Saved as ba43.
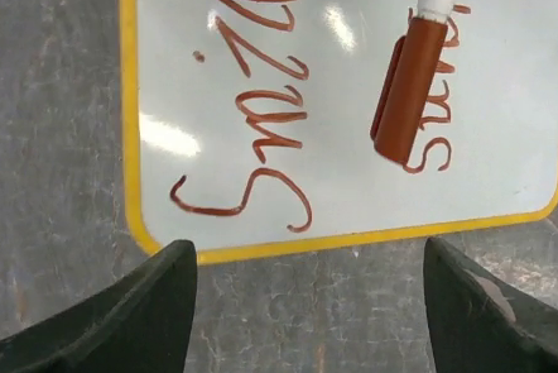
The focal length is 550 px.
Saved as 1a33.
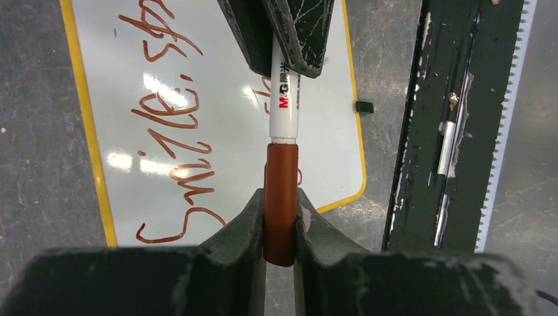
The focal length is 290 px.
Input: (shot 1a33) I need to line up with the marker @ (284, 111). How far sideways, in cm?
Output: The side-to-side move that centers the gripper on the marker @ (284, 111) is 0.2cm to the right.
